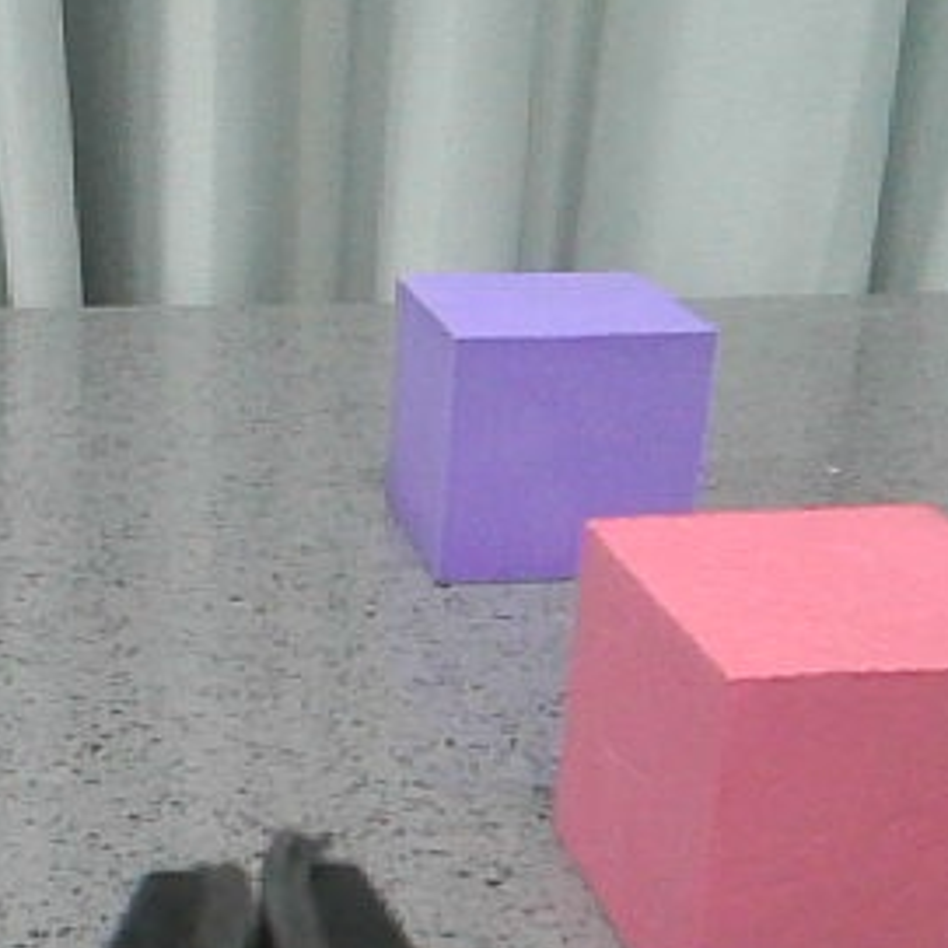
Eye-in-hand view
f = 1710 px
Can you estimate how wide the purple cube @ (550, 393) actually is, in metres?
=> about 0.076m
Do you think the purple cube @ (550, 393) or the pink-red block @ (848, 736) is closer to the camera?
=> the pink-red block
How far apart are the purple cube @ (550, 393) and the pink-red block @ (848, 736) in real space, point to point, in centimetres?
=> about 16.6cm
